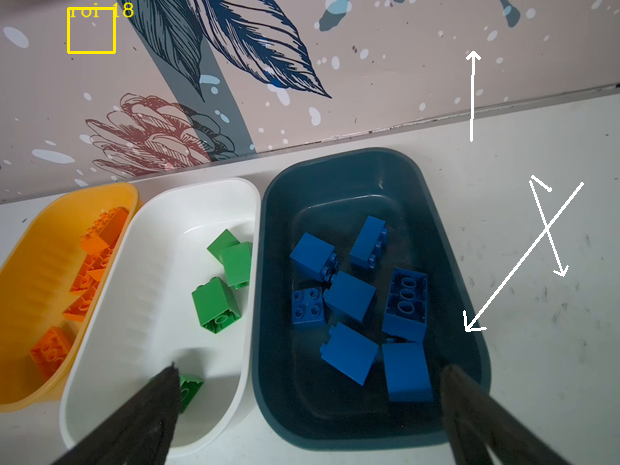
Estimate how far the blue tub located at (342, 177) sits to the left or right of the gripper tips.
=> right 40 mm
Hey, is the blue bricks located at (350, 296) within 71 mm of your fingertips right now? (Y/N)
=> N
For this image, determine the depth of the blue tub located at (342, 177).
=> roughly 310 mm
